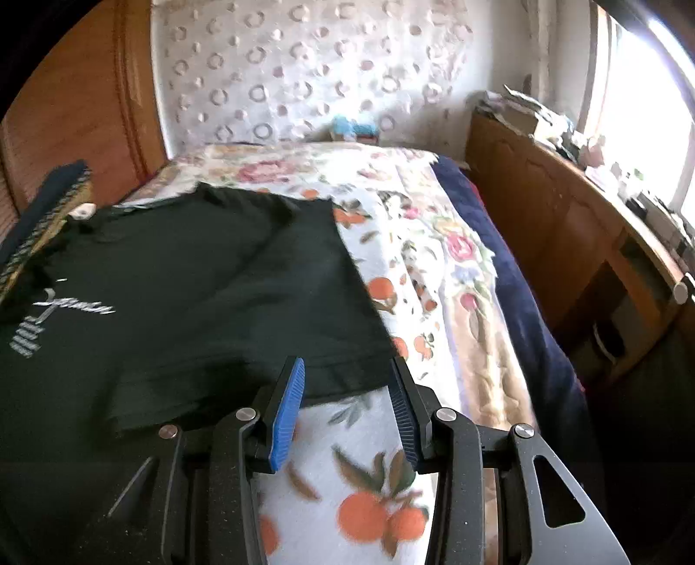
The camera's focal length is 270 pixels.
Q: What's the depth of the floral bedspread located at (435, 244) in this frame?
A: about 61.2 centimeters
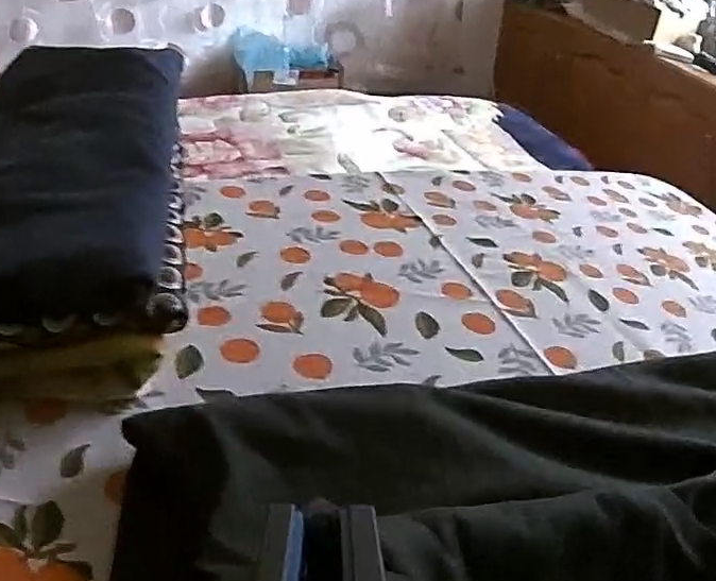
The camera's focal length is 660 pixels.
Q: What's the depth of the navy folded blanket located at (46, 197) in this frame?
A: about 27.2 centimeters
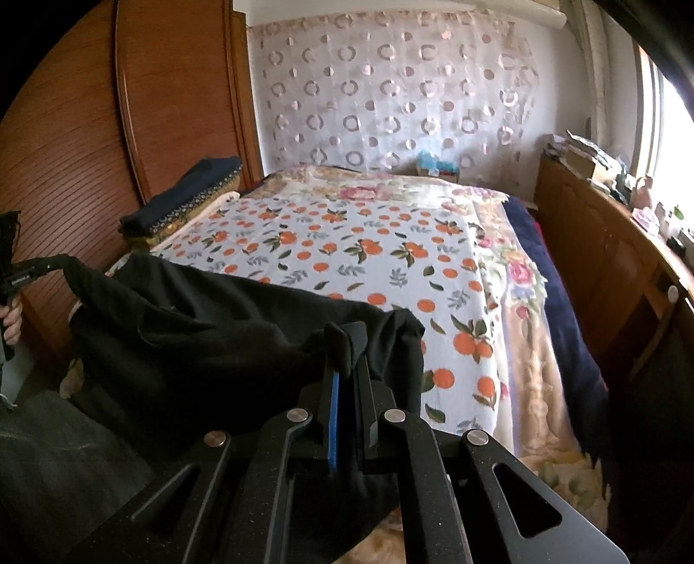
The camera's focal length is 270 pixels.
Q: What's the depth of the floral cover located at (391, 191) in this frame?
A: about 118.1 centimeters
